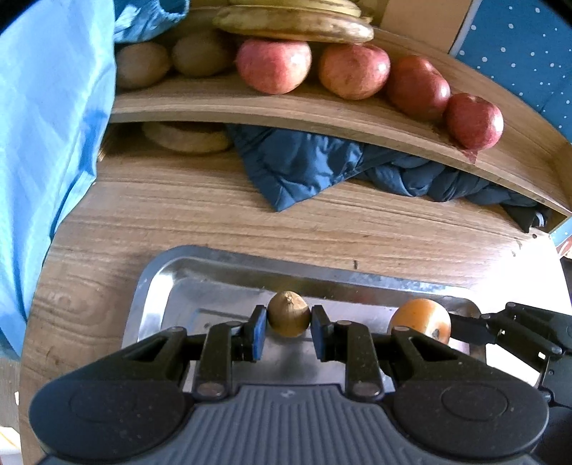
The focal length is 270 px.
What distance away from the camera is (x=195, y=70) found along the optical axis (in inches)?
7.60

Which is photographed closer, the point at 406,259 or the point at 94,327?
the point at 94,327

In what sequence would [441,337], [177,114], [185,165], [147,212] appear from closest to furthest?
[441,337]
[177,114]
[147,212]
[185,165]

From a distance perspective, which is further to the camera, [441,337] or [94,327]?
[94,327]

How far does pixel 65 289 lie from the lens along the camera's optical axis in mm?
171

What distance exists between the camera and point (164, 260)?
0.183m

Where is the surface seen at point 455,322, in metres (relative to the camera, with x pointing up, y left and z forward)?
(-0.055, -0.126, 0.167)

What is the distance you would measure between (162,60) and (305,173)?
0.585 ft

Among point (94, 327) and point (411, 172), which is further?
point (411, 172)

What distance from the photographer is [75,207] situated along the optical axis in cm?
20.3

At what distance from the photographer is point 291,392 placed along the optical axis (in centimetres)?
5.9

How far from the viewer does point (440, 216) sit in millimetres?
263

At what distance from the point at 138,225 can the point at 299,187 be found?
15.0 cm

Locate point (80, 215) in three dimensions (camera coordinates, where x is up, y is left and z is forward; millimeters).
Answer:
(33, 207, 201)

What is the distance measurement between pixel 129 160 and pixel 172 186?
0.070 m

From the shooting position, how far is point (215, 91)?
0.198 meters

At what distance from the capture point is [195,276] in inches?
7.62

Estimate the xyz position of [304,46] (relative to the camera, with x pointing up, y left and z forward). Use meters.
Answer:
(0.165, -0.013, 0.168)

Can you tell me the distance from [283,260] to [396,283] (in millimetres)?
96

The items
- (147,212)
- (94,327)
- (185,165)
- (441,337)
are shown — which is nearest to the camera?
(441,337)

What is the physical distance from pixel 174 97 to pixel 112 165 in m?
0.107

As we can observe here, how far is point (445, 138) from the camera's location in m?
0.223

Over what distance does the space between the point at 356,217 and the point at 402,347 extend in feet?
0.589
